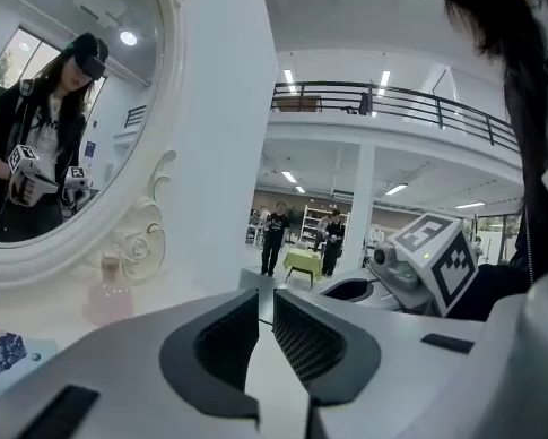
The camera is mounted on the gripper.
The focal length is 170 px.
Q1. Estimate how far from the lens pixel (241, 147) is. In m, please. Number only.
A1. 0.660

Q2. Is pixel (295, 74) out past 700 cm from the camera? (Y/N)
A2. N

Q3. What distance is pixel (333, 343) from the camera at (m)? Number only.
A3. 0.059

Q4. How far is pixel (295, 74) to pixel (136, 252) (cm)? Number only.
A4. 542.4

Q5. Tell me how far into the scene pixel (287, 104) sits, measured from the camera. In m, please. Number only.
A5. 2.745

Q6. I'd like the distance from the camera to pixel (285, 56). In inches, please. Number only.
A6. 129.6

